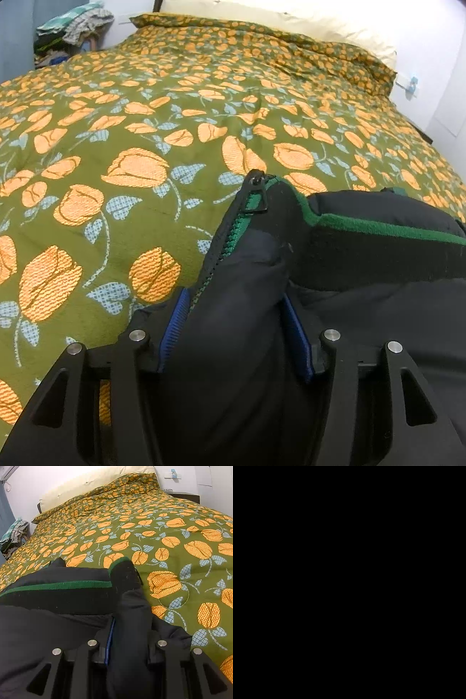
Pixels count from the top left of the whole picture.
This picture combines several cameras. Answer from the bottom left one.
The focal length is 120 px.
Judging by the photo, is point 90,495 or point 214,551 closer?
point 214,551

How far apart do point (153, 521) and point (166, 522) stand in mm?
40

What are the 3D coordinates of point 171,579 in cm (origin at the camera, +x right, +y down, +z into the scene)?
(7.2, -0.4, 14.3)

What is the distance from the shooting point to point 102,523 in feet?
1.200

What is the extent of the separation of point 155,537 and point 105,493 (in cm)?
113.9

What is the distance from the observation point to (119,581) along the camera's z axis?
0.121 m

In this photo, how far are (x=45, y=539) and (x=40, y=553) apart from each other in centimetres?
30.3

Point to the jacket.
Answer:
(41, 629)

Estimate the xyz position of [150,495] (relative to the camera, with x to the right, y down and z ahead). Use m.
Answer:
(0.271, -0.761, 0.786)

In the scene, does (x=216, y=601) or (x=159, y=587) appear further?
(x=159, y=587)

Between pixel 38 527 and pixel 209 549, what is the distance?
1650mm

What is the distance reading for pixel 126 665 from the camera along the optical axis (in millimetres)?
62

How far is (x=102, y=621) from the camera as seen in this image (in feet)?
0.404

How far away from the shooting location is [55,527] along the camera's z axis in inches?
30.38

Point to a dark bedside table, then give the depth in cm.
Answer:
(185, 496), 86.5 cm

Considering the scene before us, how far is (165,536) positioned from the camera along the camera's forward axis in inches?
8.02

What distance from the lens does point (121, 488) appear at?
3.032ft

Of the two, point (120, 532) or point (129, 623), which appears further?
point (120, 532)

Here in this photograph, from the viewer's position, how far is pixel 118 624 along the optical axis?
93mm
